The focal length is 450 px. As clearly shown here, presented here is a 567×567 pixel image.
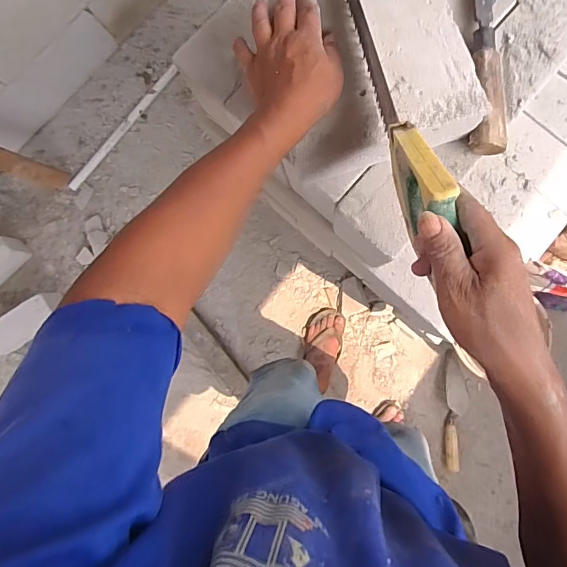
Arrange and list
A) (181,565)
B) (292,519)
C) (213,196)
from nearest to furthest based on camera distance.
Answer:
(181,565) < (292,519) < (213,196)

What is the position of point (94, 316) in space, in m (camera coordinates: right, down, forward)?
(-0.115, 0.017, 0.301)

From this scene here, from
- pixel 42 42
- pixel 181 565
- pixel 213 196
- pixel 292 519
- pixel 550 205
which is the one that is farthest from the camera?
pixel 42 42

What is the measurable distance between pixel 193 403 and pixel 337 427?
3.036ft

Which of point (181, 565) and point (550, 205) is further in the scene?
point (550, 205)

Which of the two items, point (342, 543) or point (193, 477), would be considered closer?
point (342, 543)

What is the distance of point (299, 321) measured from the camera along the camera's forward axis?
4.426 ft

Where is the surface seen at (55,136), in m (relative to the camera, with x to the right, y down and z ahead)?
(-0.714, -0.478, 1.453)

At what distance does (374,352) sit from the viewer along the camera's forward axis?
132.5cm

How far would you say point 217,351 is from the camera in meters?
1.341

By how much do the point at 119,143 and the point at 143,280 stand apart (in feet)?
4.111

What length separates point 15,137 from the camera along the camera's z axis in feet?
4.537

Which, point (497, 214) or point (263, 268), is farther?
point (263, 268)

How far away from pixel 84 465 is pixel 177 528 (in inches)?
2.85

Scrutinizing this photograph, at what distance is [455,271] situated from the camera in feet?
0.976

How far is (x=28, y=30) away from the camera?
1137 millimetres

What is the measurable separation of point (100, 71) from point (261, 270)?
0.827m

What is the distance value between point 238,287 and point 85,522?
3.774 ft

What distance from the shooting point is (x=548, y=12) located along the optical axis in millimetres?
515

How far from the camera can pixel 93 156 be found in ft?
4.654

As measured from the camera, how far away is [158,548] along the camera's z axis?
0.256 m

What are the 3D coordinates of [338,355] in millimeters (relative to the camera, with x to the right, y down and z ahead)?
(166, 196, 1315)

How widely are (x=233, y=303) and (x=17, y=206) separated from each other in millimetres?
761
